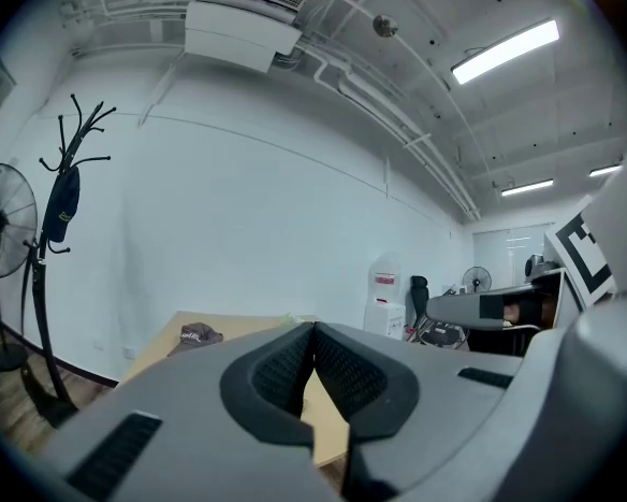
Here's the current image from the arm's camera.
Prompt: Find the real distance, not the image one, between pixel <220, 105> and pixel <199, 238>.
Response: 129.0 centimetres

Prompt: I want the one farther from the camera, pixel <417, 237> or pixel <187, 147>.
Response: Pixel <417, 237>

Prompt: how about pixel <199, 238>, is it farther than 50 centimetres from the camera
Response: Yep

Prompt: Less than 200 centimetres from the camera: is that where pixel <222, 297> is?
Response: Yep

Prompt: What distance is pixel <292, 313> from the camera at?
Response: 136.7 centimetres

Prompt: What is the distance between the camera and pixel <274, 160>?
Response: 135.3 centimetres

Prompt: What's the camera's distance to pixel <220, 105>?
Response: 109.9 centimetres

